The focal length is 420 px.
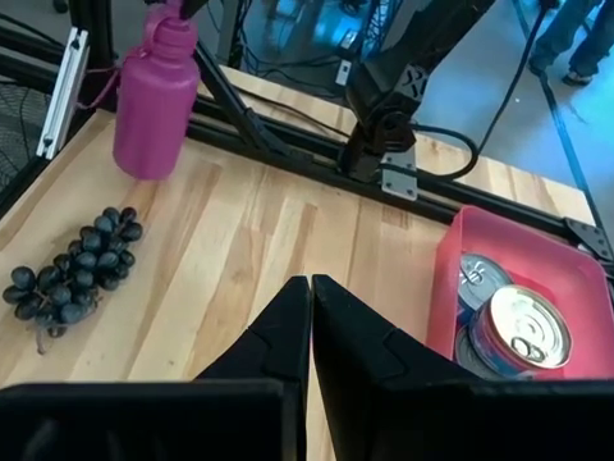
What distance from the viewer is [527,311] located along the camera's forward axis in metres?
0.429

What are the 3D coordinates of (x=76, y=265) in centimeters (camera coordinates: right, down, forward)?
(-21.1, 3.2, 36.5)

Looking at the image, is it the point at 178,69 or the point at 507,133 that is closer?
the point at 178,69

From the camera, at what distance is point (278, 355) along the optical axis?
65 millimetres

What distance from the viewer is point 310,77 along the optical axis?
2161 millimetres

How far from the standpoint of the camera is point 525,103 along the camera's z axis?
2892mm

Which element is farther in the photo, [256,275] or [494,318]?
[256,275]

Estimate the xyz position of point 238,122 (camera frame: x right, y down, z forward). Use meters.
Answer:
(-0.086, -0.135, 0.514)

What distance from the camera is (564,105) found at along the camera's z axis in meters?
3.021

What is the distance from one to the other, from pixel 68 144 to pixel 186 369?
31.4 cm

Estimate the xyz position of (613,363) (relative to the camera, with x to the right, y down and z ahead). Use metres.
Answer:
(0.315, 0.136, 0.449)

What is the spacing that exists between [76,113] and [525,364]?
582 mm

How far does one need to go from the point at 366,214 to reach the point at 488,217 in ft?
0.486

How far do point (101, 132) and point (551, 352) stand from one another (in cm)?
55.7

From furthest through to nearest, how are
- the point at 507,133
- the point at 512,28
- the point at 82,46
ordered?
1. the point at 512,28
2. the point at 507,133
3. the point at 82,46

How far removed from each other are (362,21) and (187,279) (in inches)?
92.90

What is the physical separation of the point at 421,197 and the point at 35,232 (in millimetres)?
474

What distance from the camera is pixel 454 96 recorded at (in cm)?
267.7

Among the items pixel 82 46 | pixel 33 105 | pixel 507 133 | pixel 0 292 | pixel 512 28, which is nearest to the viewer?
pixel 0 292

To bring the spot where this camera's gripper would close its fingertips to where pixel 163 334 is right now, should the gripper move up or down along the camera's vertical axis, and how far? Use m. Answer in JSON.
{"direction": "down", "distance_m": 0.081}

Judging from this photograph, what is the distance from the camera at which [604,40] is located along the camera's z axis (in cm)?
308.9

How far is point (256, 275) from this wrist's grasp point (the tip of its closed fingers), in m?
0.350

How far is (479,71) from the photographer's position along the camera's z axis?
2.993 meters

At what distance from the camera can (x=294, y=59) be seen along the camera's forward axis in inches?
87.38

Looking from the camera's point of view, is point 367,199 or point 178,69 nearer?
point 178,69

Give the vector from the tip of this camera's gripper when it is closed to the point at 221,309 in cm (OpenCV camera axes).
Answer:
(-9.0, 6.2, 30.9)

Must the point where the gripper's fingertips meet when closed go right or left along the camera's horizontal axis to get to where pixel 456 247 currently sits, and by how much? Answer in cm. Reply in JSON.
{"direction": "right", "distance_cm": 16.6}
